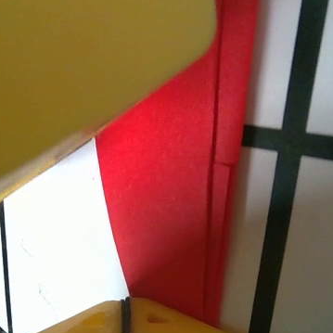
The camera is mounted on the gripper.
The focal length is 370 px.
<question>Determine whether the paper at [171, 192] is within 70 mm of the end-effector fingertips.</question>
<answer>Yes</answer>
